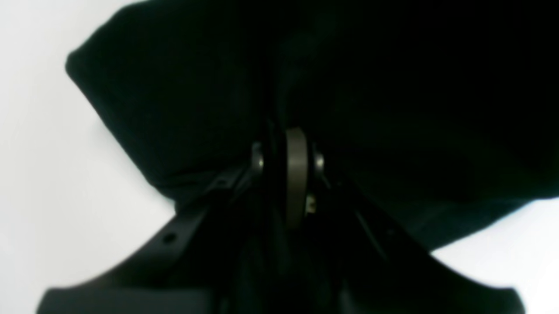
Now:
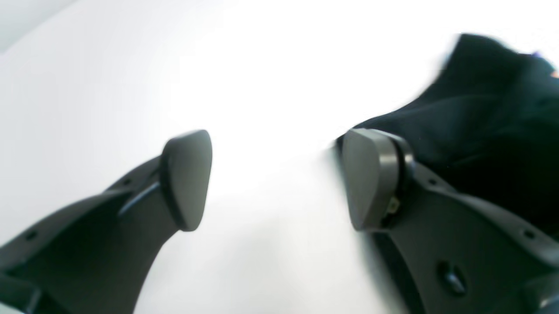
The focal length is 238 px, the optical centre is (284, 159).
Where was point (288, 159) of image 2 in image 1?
[52, 72]
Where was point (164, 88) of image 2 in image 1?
out of view
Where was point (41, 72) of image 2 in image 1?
out of view
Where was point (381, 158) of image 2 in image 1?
moved
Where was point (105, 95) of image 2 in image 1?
out of view
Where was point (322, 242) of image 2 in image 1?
[136, 199]
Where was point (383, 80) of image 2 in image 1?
out of view
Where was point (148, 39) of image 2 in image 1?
out of view
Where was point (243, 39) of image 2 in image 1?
out of view
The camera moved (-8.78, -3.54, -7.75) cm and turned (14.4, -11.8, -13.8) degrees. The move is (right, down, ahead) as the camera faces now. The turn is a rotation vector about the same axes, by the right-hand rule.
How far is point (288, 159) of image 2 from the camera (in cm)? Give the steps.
In image 1: (52, 72)
Lens distortion: small
Without the rotation = (52, 72) rotated by (-14.4, 11.8, 13.8) degrees = (158, 106)
Shift in x = 158 - 288 = -130 px
Pixels from centre = 158 - 284 = -126 px
Depth = (focal length * move right - pixels from centre * move ahead) / shift = (238 * (-8.78) - (-126) * (-7.75)) / (-130) = (-2089.64 - 976.5) / (-130) = -3066.14 / (-130) = 23.6 cm
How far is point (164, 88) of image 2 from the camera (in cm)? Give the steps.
In image 1: out of view, so can't triangulate
Estimated depth: about 29.5 cm
